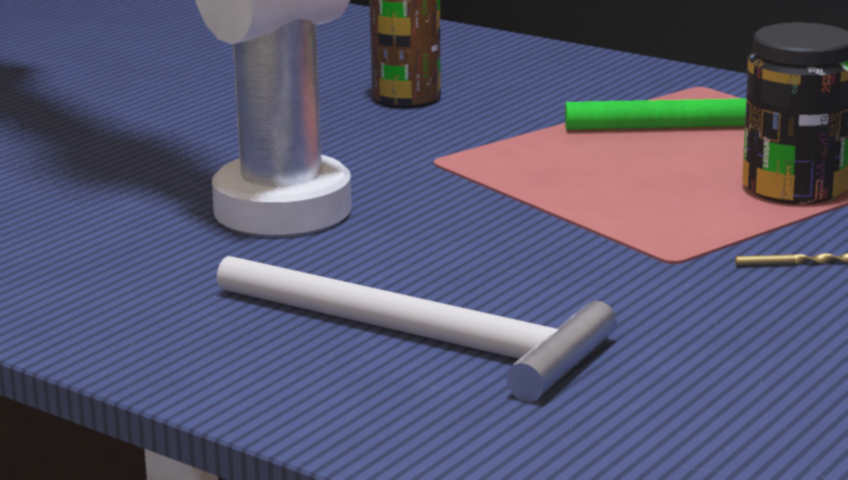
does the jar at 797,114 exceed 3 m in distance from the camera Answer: no
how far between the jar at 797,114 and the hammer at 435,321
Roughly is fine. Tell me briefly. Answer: Roughly 0.4 m in a straight line.
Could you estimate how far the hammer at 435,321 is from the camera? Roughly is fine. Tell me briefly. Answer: 1.3 m.
